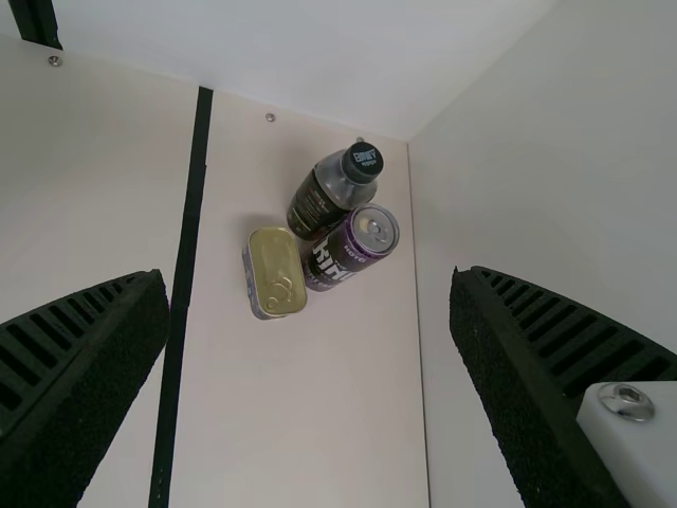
For point (x=549, y=339) and point (x=169, y=404), whose distance to the camera is larger?
=> Point (x=169, y=404).
How far is point (x=336, y=207) from where the picture was taken (mm)?
=> 441 mm.
Need the closer of point (x=292, y=217) and point (x=178, y=388) to the camera.
=> Point (x=178, y=388).
How far do you reckon point (x=336, y=207) is from point (x=172, y=411) (mm)?
=> 267 mm.
